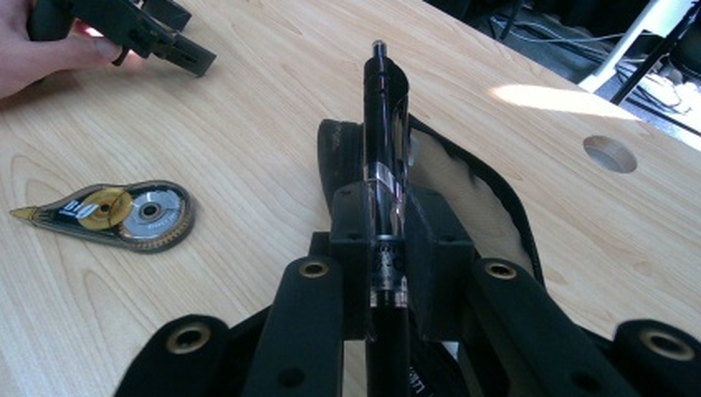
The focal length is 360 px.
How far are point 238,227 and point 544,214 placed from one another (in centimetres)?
23.1

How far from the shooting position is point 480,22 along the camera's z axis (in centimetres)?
162.1

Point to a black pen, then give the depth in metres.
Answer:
(384, 124), 0.140 metres

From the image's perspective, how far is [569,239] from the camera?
268mm

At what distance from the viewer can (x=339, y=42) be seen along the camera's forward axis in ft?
1.30

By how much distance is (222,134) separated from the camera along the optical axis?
290 mm

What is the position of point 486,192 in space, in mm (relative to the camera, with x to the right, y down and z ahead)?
(75, -3, 197)

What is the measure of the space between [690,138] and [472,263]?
1.79 m

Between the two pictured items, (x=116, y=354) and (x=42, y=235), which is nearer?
(x=116, y=354)

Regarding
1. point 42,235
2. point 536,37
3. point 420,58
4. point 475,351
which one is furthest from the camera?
point 536,37

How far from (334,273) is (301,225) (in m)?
0.18

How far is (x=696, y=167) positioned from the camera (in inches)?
13.38

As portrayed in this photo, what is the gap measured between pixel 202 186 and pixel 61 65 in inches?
5.68

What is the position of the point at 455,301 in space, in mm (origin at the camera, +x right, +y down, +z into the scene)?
(23, 23, 78)

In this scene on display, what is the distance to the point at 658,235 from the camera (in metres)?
0.28

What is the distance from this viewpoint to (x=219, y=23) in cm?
39.1

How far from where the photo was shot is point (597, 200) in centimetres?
29.6

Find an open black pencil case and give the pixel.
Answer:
(486, 205)

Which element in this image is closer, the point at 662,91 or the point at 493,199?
the point at 493,199
